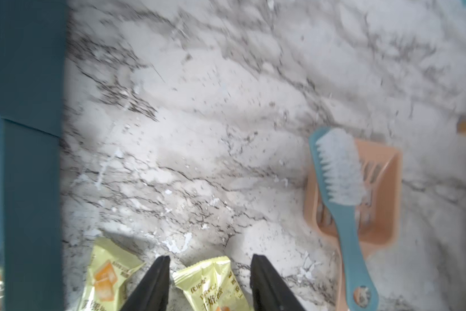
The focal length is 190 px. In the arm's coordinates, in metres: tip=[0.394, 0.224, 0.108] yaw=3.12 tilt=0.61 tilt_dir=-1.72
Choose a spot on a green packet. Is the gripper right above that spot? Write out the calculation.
Green packet: pixel (207, 281)
Going straight down, the gripper lands at: (197, 230)
Gap right in the image ≈ 0.008 m
Gap up in the image ≈ -0.035 m
Image right, in the arm's axes = (cos(yaw), sin(yaw)) = (cos(3.12), sin(3.12)) = (-1.000, 0.022)
Image up, in the arm's axes = (-sin(yaw), cos(yaw)) = (-0.022, -1.000)
Move = gap right × image right + gap up × image up = 0.008 × (-1.000, 0.022) + (-0.035) × (-0.022, -1.000) = (-0.007, 0.035) m
Goal = tip + move = (0.394, 0.224) + (-0.007, 0.035) = (0.387, 0.259) m
Length of the move = √((-0.007)² + 0.035²) = 0.036 m
Lined up (within 0.02 m)? 0.036 ≥ 0.02, so no
